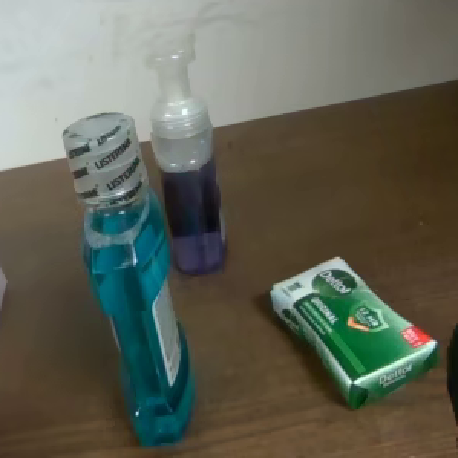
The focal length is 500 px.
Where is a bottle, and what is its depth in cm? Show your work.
Location: (127, 248)
Edge pixels: (92, 286), (168, 272)
Apparent size = √((168 − 92)² + (286 − 272)²) = 77 px
Real size ≈ 3.5 cm
Depth = focal length × real size / apparent size = 500 × 3.5 / 77 = 22.7 cm
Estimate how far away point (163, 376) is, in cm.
24.6
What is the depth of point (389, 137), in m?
0.534
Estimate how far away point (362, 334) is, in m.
0.272
